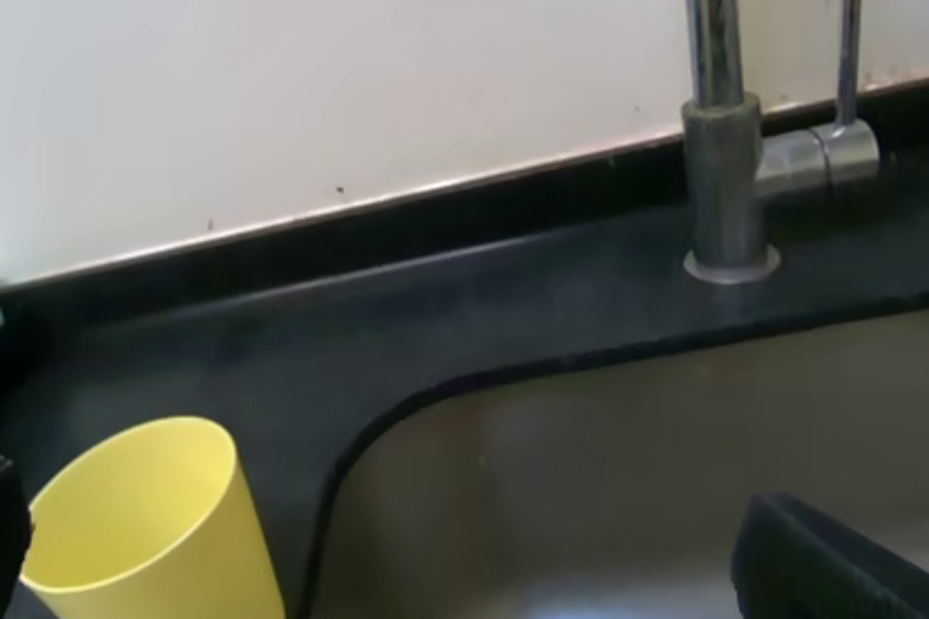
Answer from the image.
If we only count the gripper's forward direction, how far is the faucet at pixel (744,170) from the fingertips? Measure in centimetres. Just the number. 28.8
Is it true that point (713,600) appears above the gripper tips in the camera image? no
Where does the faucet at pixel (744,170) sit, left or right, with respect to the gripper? right
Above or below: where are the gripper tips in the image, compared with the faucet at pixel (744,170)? below
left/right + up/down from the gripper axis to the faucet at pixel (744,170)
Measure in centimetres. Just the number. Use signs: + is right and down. 18.3, 6.3
